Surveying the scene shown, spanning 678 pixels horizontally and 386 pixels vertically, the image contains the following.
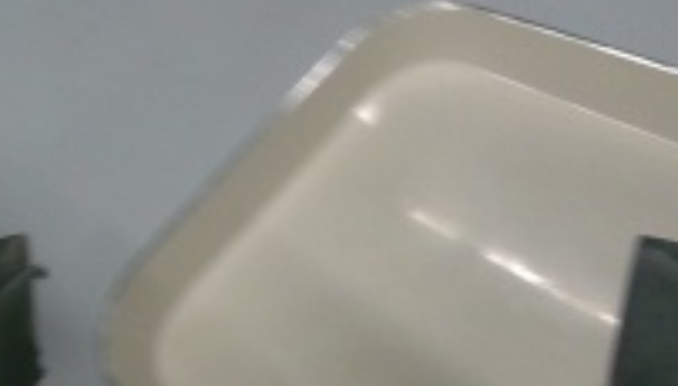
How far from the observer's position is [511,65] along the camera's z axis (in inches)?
8.66

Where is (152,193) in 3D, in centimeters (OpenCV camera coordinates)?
(-6.6, 0.0, 25.2)

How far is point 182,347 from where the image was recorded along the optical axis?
208mm

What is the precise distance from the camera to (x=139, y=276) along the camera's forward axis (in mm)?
208

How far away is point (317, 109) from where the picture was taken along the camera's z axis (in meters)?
0.231

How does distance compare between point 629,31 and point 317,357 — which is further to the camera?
point 629,31

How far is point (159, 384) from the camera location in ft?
0.661

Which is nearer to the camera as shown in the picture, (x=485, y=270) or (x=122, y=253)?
(x=485, y=270)

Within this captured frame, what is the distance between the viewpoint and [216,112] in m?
0.264

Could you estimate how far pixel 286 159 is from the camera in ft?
0.749

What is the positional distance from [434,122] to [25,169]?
168 millimetres

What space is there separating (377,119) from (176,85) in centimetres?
9.2

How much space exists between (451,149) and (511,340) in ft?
0.204

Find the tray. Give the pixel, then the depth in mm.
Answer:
(552, 239), 190 mm

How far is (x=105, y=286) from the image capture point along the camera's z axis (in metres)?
0.233

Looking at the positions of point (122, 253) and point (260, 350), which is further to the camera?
point (122, 253)

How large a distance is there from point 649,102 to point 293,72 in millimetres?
118

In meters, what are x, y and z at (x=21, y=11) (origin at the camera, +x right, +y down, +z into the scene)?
(-0.162, -0.093, 0.361)
